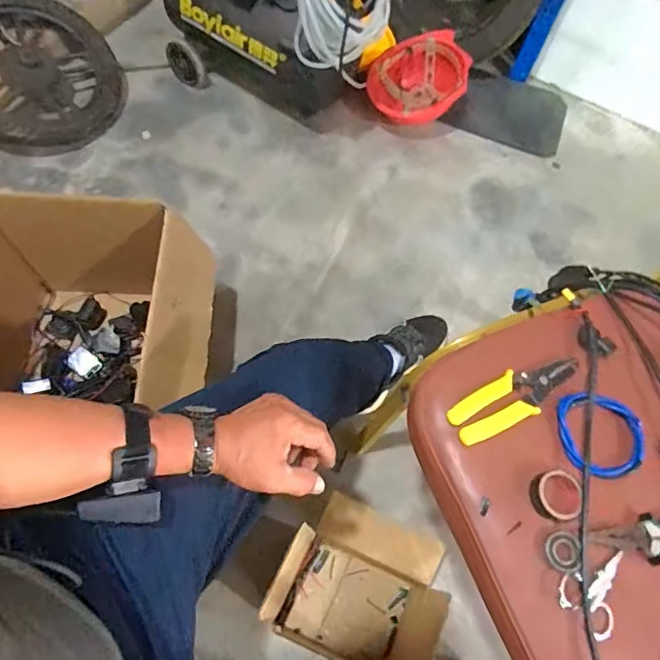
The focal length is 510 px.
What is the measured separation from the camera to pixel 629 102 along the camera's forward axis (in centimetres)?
133.4

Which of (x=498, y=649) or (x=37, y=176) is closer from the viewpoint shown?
(x=498, y=649)

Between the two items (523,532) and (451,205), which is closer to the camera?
(523,532)

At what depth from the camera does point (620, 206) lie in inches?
47.74

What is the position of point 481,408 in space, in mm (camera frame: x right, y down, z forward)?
(158, 82, 526)

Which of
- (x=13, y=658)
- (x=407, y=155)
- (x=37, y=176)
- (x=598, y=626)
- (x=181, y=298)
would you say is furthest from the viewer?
(x=407, y=155)

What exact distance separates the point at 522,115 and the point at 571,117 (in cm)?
12.3

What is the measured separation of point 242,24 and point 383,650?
1.280 m

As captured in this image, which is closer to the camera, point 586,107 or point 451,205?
point 451,205

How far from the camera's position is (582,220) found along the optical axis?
119.3 cm

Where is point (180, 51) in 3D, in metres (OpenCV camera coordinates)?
(-0.364, -0.677, 1.230)

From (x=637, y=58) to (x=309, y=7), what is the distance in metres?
0.849

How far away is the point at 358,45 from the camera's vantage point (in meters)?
1.071

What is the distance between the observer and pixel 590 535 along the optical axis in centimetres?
47.4

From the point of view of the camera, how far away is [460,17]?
1.324 metres

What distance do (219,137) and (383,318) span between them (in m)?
0.621

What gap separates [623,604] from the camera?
0.468 meters

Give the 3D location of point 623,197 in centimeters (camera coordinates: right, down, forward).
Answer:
(70.9, -31.9, 122.4)

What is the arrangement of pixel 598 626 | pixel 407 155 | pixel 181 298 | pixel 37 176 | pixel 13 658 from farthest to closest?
pixel 407 155 → pixel 37 176 → pixel 181 298 → pixel 598 626 → pixel 13 658

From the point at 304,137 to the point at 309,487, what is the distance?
1.007 meters

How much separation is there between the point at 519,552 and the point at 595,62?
132.6cm

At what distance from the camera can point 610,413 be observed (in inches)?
21.07

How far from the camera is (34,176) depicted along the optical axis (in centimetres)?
113.5
